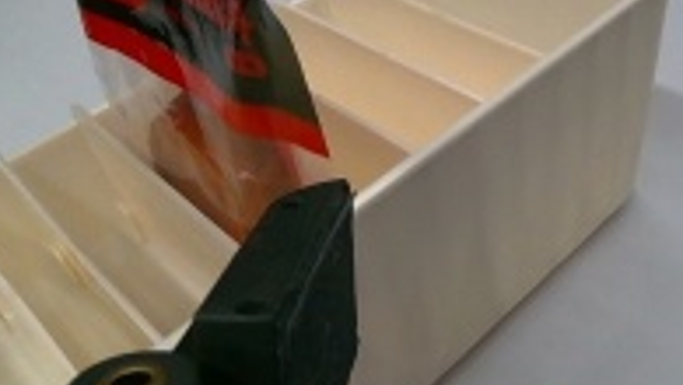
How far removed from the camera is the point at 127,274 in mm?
274

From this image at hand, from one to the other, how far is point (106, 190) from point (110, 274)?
29 millimetres

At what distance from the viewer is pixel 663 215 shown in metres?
0.249

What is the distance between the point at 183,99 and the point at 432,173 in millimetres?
70

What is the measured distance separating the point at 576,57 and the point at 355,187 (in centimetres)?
8.4

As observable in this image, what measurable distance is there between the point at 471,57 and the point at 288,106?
3.57 inches

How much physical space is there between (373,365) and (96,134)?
12.8 centimetres

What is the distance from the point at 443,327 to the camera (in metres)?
0.198

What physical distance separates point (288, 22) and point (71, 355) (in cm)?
13.1

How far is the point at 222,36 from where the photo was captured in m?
0.169

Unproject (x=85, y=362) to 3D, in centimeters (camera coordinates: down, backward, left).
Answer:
(5.2, -24.9, 7.6)

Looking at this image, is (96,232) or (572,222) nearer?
(572,222)

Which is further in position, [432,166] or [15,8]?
[15,8]

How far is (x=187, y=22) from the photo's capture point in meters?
0.175

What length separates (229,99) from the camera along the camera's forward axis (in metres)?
0.178

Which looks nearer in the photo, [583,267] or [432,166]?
[432,166]

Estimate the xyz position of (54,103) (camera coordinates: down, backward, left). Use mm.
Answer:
(-41, -375, 129)

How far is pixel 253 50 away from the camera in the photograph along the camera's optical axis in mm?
167

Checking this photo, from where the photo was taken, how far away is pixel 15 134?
36.1 centimetres

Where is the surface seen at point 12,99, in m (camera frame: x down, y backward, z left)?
(-0.043, -0.383, 0.150)

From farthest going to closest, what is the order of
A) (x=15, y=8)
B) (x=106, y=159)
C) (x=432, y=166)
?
(x=15, y=8), (x=106, y=159), (x=432, y=166)

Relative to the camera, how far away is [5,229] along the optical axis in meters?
0.258

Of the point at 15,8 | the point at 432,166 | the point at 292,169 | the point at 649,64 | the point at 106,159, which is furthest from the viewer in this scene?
the point at 15,8
